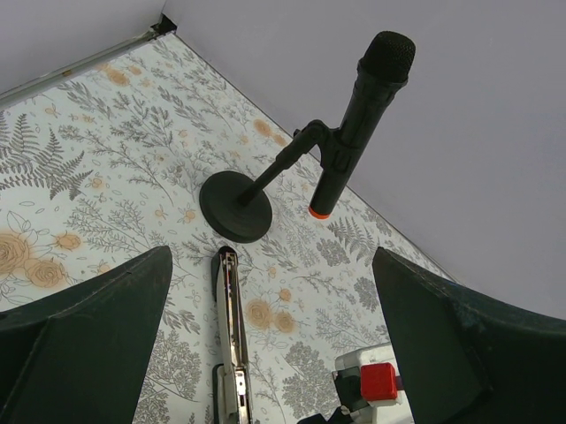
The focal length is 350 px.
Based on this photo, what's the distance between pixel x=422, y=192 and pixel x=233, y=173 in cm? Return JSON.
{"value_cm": 40.7}

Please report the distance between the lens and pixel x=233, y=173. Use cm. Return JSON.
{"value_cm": 51.7}

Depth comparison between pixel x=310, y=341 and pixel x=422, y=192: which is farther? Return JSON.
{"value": "pixel x=422, y=192"}

